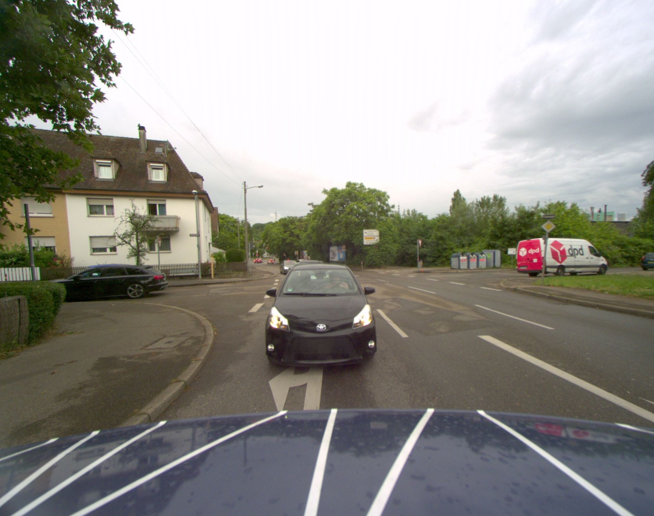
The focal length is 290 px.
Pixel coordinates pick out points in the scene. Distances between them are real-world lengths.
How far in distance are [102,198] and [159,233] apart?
443 centimetres

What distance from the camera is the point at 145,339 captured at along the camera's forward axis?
235 inches

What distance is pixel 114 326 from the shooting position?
23.5ft

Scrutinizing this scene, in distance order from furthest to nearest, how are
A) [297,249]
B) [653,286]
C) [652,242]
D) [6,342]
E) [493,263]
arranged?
[297,249]
[652,242]
[493,263]
[653,286]
[6,342]

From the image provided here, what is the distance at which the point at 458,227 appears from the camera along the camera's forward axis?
140 feet

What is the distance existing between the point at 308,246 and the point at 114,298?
46.3m

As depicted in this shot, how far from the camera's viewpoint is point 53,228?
2112 centimetres

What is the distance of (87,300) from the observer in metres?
11.9

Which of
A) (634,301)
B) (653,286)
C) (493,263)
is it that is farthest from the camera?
(493,263)

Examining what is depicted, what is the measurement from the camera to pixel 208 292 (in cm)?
1469

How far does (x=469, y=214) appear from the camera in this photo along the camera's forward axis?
42.0 metres

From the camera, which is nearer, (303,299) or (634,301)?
(303,299)

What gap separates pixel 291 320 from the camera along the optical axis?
406cm

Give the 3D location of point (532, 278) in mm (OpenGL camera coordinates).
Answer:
(13166, -1331, -17743)

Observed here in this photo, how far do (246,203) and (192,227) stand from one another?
28.8 ft

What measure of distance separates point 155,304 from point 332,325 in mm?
10374

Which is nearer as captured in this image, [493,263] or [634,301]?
[634,301]

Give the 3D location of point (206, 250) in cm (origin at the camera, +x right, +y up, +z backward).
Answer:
(-1062, 60, -2579)

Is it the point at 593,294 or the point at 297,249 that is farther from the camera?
the point at 297,249

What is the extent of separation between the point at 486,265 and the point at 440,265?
25.7 ft

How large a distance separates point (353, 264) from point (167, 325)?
33.4 meters

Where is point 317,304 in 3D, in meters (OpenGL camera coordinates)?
(-0.14, -0.77, -4.64)

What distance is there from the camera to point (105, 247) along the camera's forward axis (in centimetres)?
2228
